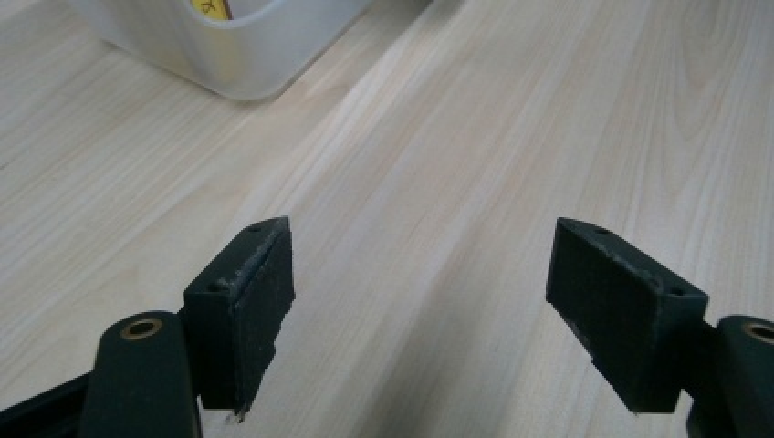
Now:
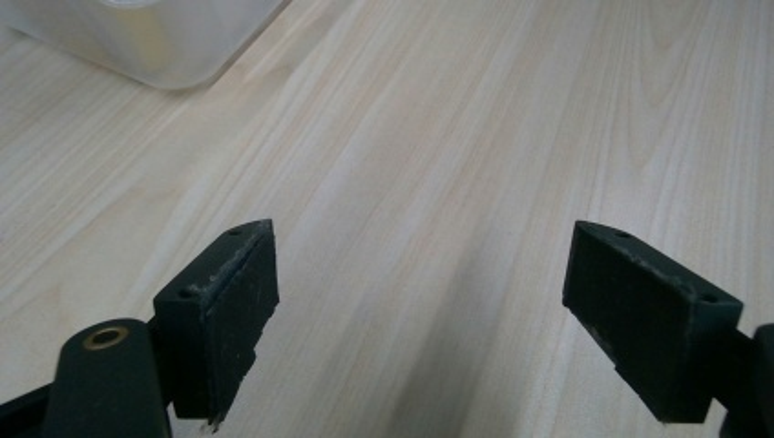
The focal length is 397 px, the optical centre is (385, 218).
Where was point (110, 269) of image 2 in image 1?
[181, 255]
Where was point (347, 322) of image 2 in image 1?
[395, 318]
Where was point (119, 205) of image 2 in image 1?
[191, 199]
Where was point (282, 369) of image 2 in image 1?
[334, 357]
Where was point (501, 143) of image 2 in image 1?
[541, 165]
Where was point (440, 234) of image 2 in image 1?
[483, 245]
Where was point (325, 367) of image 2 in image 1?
[374, 358]
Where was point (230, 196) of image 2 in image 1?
[291, 198]
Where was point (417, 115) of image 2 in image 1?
[463, 136]
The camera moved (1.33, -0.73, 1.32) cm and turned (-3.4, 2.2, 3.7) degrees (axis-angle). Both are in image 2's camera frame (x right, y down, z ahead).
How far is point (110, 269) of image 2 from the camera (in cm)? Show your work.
Match in image 1: (181, 255)
Lens distortion: small
Without the rotation = (181, 255) rotated by (3.4, -2.2, -3.7) degrees = (165, 246)
Disparity in x = 165 - 110 = 55 px
Pixels from centre = 165 - 385 = -220 px
Depth = (focal length * move right - pixels from centre * move ahead) / disparity = (397 * 1.33 - (-220) * 1.32) / 55 = (528.01 - (-290.4)) / 55 = 818.41 / 55 = 14.9 cm
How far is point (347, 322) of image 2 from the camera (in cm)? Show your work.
Match in image 1: (395, 318)
Lens distortion: small
Without the rotation = (395, 318) rotated by (3.4, -2.2, -3.7) degrees = (385, 293)
Disparity in x = 385 - 347 = 38 px
Pixels from centre = 385 - 385 = 0 px
Depth = (focal length * move right - pixels from centre * move ahead) / disparity = (397 * 1.33 - 0 * 1.32) / 38 = (528.01 - 0) / 38 = 528.01 / 38 = 13.9 cm
